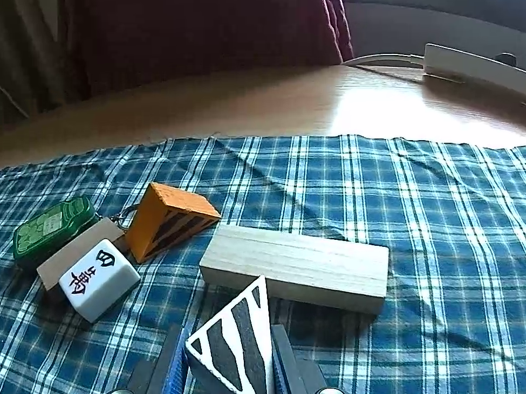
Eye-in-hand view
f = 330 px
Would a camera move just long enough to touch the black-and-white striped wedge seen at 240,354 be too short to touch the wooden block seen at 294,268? Yes.
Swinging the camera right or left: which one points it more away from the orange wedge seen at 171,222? Right.
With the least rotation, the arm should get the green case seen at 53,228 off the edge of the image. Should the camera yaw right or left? Right.
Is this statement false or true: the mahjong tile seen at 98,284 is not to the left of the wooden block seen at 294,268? False.
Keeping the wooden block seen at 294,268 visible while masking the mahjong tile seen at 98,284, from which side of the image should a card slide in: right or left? Left.
